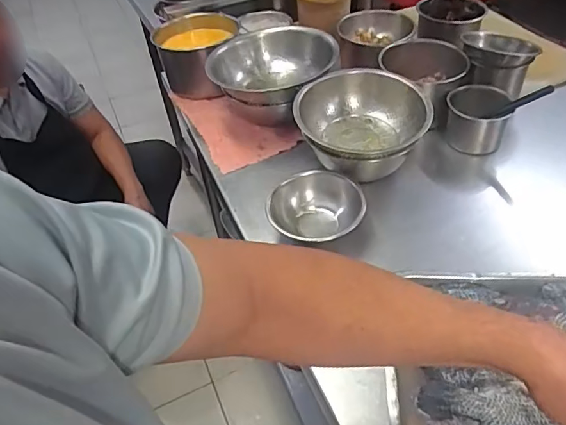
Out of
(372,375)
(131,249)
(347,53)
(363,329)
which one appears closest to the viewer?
(131,249)

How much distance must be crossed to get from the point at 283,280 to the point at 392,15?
0.886 m

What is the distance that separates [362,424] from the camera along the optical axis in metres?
0.568

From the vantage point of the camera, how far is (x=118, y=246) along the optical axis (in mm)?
290

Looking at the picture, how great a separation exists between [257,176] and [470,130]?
39.1 centimetres

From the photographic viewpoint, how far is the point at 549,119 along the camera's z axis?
36.43 inches

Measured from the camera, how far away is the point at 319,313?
38.2 centimetres

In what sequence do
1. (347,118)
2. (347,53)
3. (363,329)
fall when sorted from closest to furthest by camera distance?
(363,329), (347,118), (347,53)

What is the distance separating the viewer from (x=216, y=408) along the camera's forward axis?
140.2cm

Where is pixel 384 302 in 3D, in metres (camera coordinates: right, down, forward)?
(0.081, 0.071, 0.381)

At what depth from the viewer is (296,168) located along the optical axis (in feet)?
2.730

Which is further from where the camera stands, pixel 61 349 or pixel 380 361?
pixel 380 361

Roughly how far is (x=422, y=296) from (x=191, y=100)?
2.622 ft

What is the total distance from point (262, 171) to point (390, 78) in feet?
0.921

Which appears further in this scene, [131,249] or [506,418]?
[506,418]

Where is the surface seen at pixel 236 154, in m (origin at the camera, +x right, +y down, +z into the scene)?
(-0.087, -0.112, 0.931)

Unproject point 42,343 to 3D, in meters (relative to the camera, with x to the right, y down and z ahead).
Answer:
(-0.106, 0.058, 0.223)

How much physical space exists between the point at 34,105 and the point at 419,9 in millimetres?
991

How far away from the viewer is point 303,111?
0.841 metres

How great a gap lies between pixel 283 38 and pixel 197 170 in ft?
3.641

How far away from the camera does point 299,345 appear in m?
0.393

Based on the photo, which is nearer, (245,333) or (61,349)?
(61,349)

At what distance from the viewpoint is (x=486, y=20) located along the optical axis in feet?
3.414
